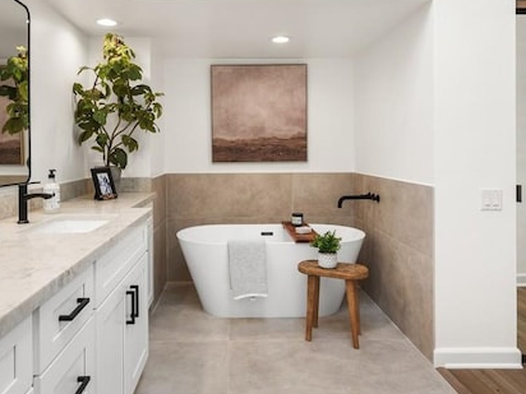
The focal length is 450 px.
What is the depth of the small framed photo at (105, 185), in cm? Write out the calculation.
Endpoints: (101, 166), (106, 199)
Real size ≈ 23.7 cm
Apparent size = sqrt((106 - 101)^2 + (199 - 166)^2) = 33 px
Distance from the camera = focal length * real size / apparent size = 450 * 23.7 / 33 = 323.2 cm
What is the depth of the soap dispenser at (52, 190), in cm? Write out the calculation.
Endpoints: (50, 169), (52, 211)
Real size ≈ 24.3 cm
Apparent size = sqrt((52 - 50)^2 + (211 - 169)^2) = 42 px
Distance from the camera = focal length * real size / apparent size = 450 * 24.3 / 42 = 260.4 cm
